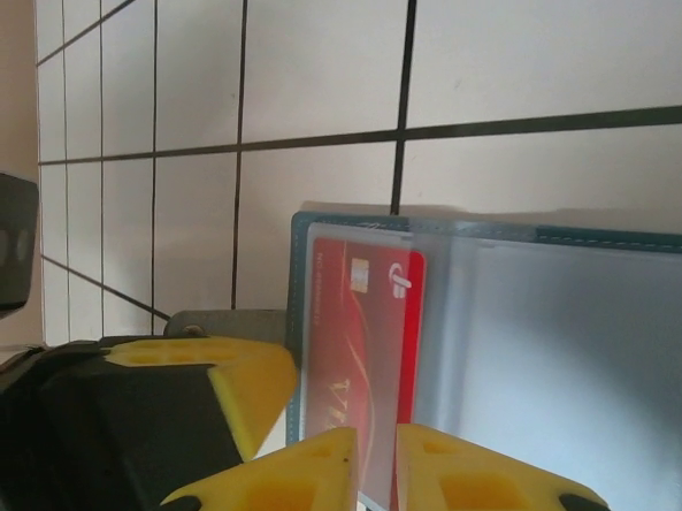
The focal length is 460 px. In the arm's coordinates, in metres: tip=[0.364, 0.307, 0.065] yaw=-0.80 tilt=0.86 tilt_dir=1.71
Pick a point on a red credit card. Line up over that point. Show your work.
Red credit card: pixel (366, 287)
Going straight down, the gripper lands at: (487, 404)
Offset right in the image ≈ -0.043 m
Offset up in the image ≈ 0.032 m
Image right, in the arm's axes = (cos(yaw), sin(yaw)) = (cos(-0.80), sin(-0.80)) = (0.697, -0.717)
Image up, in the arm's axes = (-sin(yaw), cos(yaw)) = (0.717, 0.697)
Move = offset right · image right + offset up · image up = -0.043 · (0.697, -0.717) + 0.032 · (0.717, 0.697) = (-0.007, 0.053) m
New position = tip + move = (0.364, 0.307) + (-0.007, 0.053) = (0.357, 0.360) m
Distance to move = √((-0.007)² + 0.053²) = 0.053 m
Lined up before moving (within 0.02 m)? 0.053 ≥ 0.02, so no
